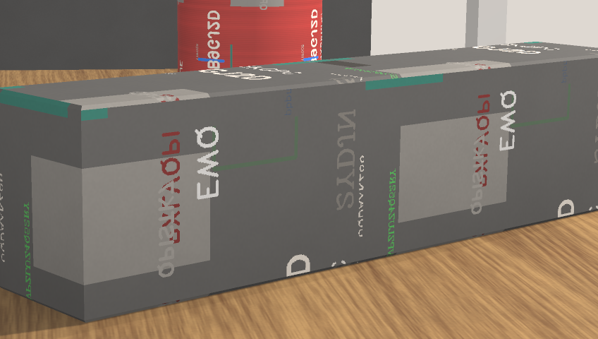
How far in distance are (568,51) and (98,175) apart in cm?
16.4

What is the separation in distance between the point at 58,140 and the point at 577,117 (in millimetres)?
158

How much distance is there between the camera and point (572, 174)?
38.2 cm

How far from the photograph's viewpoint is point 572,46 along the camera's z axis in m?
0.405

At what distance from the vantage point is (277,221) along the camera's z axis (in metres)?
0.313

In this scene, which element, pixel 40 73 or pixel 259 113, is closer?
pixel 259 113

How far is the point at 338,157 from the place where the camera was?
0.322m

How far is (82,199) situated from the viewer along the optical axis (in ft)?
0.910

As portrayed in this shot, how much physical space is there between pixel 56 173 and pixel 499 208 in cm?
12.9

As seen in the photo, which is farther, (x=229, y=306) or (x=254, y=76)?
(x=254, y=76)

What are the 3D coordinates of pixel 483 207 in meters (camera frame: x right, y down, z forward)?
(0.047, 0.010, 0.359)

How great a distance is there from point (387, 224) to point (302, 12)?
5.68 inches

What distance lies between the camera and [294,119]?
312 millimetres

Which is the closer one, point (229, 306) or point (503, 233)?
point (229, 306)

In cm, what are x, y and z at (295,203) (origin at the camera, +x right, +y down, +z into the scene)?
(-0.1, 0.8, 31.6)

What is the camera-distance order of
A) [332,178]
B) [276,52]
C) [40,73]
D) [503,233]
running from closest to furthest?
[332,178]
[503,233]
[276,52]
[40,73]

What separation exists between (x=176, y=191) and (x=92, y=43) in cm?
61.6

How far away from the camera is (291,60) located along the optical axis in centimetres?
46.4

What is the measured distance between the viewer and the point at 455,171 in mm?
350

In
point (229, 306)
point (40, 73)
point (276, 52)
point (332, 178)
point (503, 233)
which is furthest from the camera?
point (40, 73)

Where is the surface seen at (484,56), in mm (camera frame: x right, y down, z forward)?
(49, -30, 373)

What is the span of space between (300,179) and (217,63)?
15.3 centimetres

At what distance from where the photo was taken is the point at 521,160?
367 millimetres
